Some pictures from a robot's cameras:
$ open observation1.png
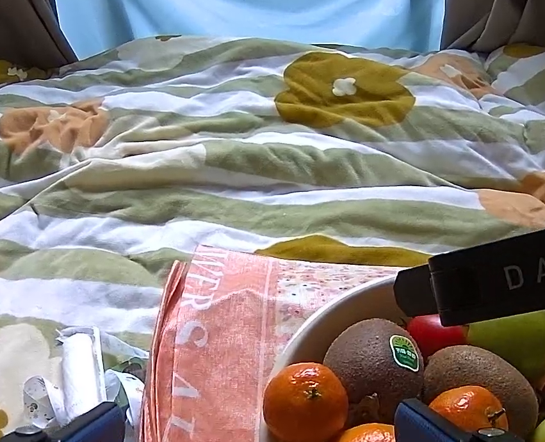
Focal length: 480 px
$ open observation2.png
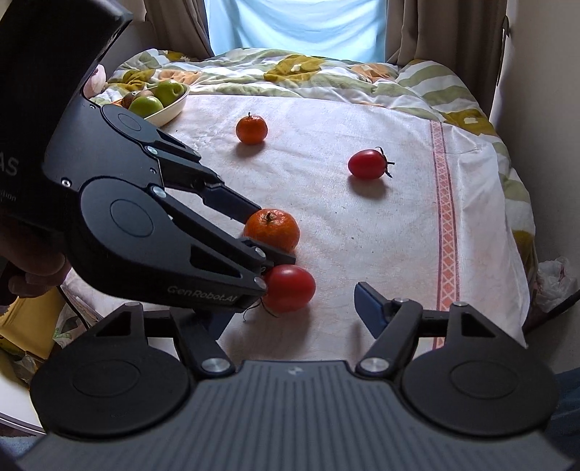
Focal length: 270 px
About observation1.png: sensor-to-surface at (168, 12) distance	1.338 meters
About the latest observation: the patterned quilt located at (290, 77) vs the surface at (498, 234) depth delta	0.782 meters
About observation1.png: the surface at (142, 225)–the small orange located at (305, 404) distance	0.549 meters
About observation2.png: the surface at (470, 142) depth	0.273 meters
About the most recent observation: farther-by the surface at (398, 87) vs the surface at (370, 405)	0.731 meters
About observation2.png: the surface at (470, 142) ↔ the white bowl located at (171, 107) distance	0.413 meters
